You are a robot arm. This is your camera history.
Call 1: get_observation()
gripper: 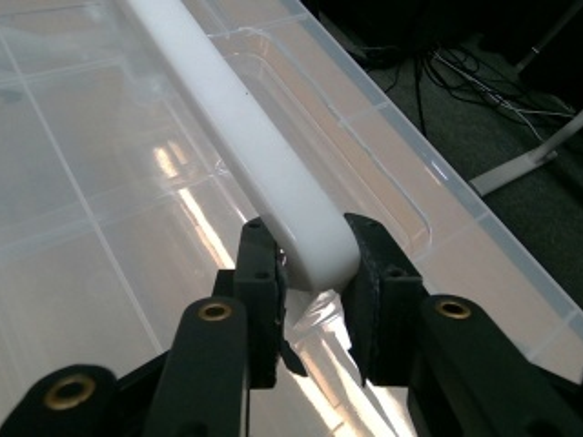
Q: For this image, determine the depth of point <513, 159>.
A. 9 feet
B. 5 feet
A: B
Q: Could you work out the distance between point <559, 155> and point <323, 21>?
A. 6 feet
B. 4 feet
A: B
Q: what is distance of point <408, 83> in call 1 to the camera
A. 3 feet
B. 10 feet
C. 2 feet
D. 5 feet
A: D
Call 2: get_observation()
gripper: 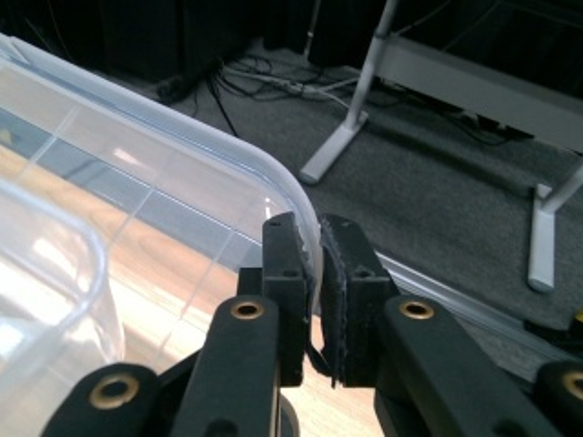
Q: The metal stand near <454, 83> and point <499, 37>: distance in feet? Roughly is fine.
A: 1 foot
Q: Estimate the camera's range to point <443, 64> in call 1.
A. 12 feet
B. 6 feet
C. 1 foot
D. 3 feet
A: B
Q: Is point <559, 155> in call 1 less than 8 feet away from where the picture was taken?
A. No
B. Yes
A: B
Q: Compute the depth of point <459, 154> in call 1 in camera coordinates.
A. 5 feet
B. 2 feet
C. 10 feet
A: A
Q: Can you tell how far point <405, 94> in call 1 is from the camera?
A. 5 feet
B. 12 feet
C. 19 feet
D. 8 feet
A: A
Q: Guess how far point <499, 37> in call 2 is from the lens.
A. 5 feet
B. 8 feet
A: A
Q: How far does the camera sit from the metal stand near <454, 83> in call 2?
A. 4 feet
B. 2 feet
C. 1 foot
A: A
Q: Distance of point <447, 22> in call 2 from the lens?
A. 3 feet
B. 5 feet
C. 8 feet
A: B
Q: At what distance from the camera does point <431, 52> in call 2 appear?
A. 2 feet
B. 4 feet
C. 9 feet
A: B
